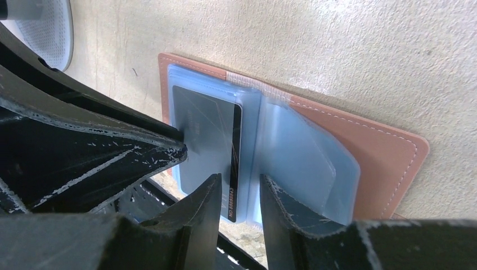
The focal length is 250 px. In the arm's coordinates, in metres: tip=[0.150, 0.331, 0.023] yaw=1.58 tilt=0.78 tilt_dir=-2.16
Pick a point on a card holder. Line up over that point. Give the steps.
Card holder: pixel (241, 125)
Spot straight below the gripper: (243, 179)
Offset right in the picture ≈ -0.001 m
Offset up in the picture ≈ 0.035 m
Picture right, in the arm's axes = (cos(yaw), sin(yaw)) = (cos(1.58), sin(1.58)) = (-0.009, 1.000)
Picture up, in the arm's axes = (-sin(yaw), cos(yaw)) = (-1.000, -0.009)
Move = offset right × picture right + offset up × picture up = -0.001 × (-0.009, 1.000) + 0.035 × (-1.000, -0.009) = (-0.035, -0.001) m
New position = tip + move = (0.150, 0.331) + (-0.035, -0.001) = (0.115, 0.330) m
Length of the move = √((-0.035)² + (-0.001)²) = 0.035 m
Lined up to begin with (within 0.02 m)? 0.035 ≥ 0.02, so no
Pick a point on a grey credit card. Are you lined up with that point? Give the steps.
Grey credit card: pixel (207, 116)
Spot straight below the gripper: (243, 179)
Offset right in the picture ≈ -0.026 m
Offset up in the picture ≈ 0.035 m
Picture right, in the arm's axes = (cos(yaw), sin(yaw)) = (cos(1.58), sin(1.58)) = (-0.009, 1.000)
Picture up, in the arm's axes = (-sin(yaw), cos(yaw)) = (-1.000, -0.009)
Move = offset right × picture right + offset up × picture up = -0.026 × (-0.009, 1.000) + 0.035 × (-1.000, -0.009) = (-0.035, -0.026) m
New position = tip + move = (0.150, 0.331) + (-0.035, -0.026) = (0.115, 0.305) m
Length of the move = √((-0.035)² + (-0.026)²) = 0.044 m
Lined up (within 0.02 m)? 0.044 ≥ 0.02, so no
